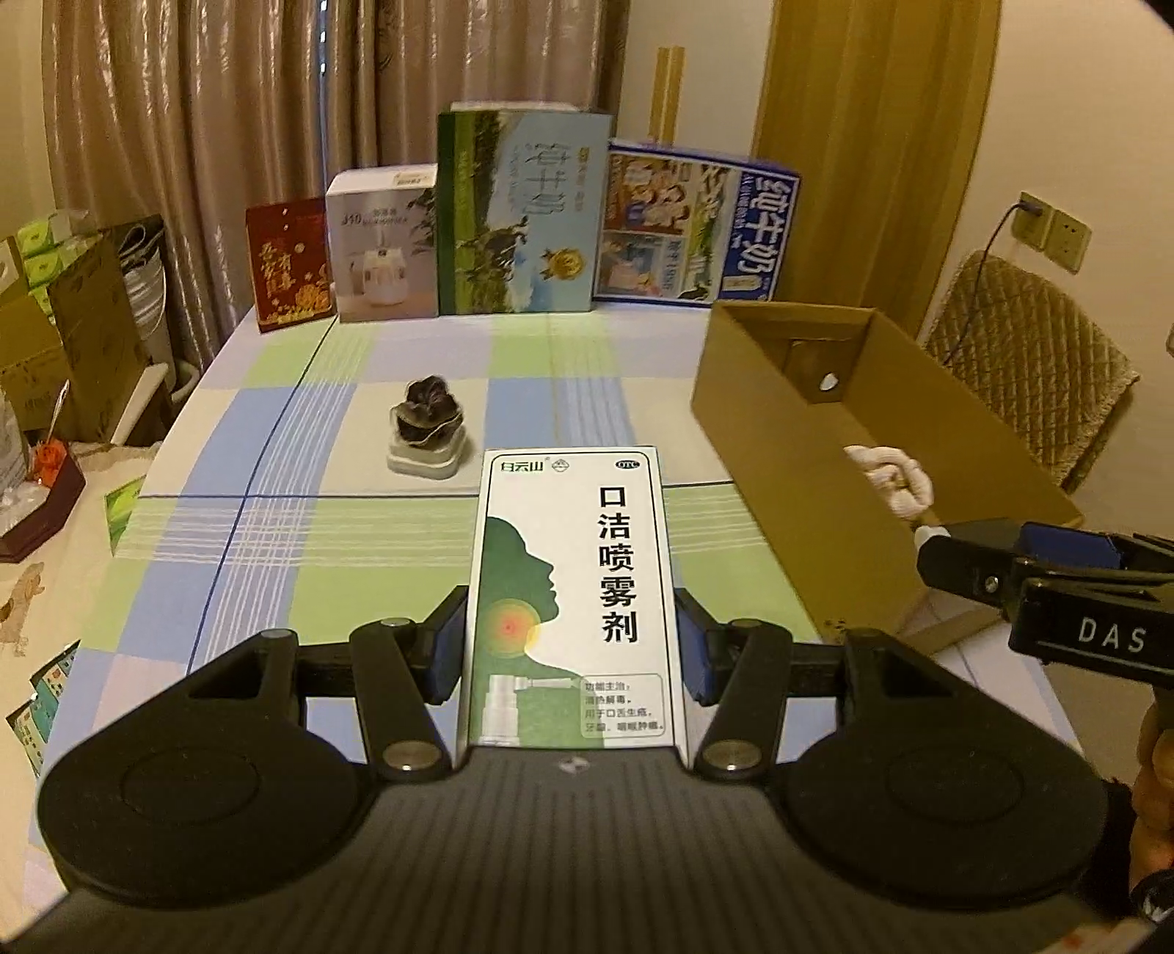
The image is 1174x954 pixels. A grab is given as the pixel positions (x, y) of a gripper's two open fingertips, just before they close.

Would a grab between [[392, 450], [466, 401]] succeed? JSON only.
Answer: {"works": true}

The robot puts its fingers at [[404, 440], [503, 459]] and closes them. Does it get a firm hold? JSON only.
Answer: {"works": false, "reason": "finger_hits_object"}

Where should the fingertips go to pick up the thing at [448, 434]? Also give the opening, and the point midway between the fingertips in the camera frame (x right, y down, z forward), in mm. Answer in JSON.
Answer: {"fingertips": [[381, 429], [475, 420]], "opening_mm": 81, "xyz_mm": [-123, -35, 456]}

